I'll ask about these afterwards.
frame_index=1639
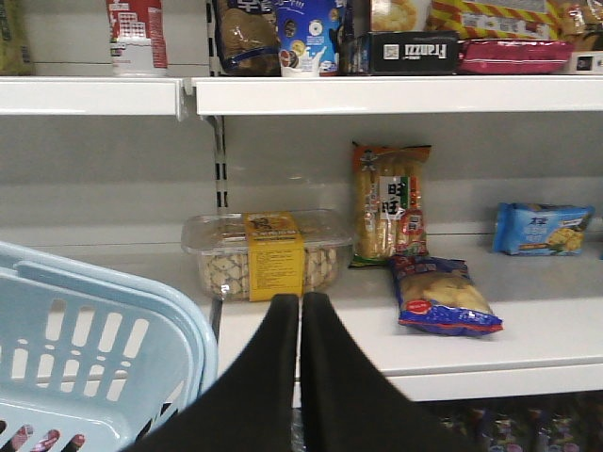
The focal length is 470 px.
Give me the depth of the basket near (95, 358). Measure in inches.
Approximately 12.3 inches
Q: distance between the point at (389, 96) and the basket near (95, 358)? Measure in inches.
Approximately 11.9 inches
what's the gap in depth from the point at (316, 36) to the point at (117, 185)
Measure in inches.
Approximately 10.4 inches
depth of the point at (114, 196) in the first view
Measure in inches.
Approximately 30.5 inches
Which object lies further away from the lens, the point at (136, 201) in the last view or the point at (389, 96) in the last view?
The point at (136, 201) in the last view
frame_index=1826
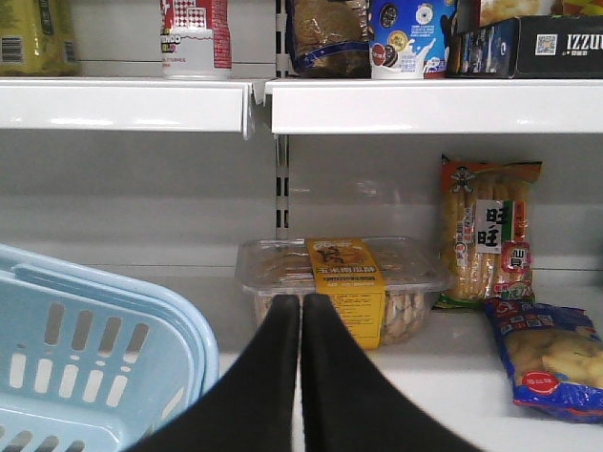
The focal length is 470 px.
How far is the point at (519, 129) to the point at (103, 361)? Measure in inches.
Approximately 11.8 inches
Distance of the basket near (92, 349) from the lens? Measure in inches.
Approximately 12.3 inches
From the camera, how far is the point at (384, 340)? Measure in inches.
Approximately 20.9 inches
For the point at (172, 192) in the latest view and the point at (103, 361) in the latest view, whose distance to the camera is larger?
The point at (172, 192) in the latest view
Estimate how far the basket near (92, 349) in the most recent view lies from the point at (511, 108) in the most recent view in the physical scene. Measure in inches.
Approximately 11.9 inches
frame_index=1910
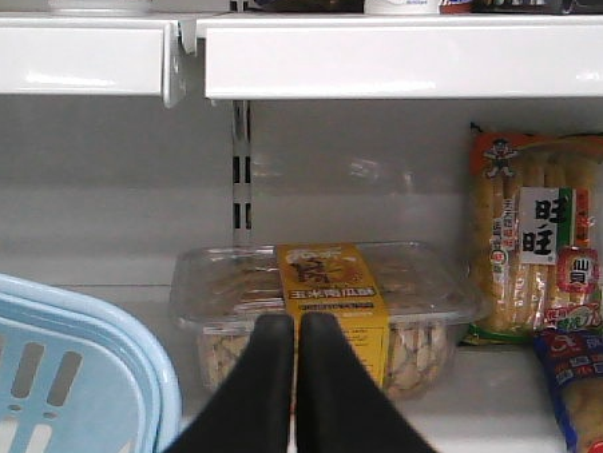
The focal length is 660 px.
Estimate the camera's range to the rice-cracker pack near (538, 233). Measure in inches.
Approximately 23.5 inches
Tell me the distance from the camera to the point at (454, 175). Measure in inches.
Approximately 25.7 inches
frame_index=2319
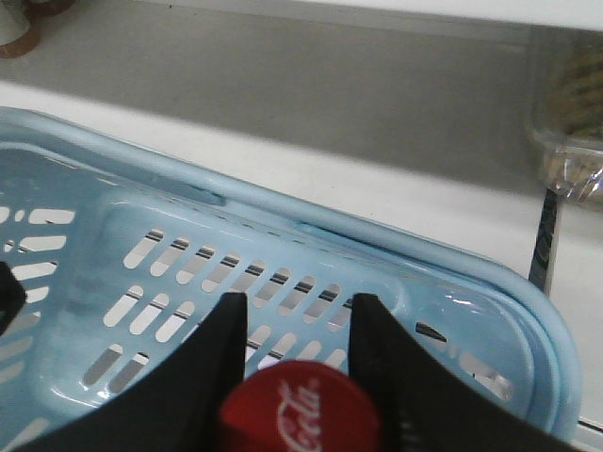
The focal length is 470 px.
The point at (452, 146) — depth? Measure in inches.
Approximately 17.3 inches
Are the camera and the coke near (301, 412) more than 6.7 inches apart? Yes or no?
No
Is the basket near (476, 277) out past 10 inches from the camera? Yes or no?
No
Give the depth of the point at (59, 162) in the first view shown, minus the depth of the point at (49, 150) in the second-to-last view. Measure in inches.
4.3 inches
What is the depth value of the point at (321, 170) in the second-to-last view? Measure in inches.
Approximately 25.6 inches
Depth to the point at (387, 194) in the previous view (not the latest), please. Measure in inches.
Approximately 25.9 inches
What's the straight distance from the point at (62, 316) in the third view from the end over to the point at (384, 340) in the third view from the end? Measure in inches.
Approximately 13.5 inches
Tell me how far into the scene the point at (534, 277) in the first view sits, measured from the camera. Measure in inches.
Approximately 27.9 inches
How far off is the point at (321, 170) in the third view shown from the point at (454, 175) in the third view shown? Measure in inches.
Approximately 5.2 inches
